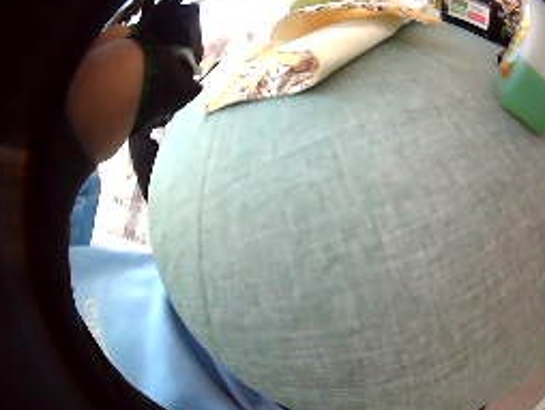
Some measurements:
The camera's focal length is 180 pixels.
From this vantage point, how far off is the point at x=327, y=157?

0.090 m

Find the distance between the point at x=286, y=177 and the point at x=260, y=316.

0.075 m

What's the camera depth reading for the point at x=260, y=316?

0.076 m

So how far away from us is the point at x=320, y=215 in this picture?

0.080 m

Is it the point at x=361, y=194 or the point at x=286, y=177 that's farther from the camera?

the point at x=286, y=177

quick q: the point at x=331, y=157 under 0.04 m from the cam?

no

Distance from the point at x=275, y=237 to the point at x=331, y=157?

0.051 m

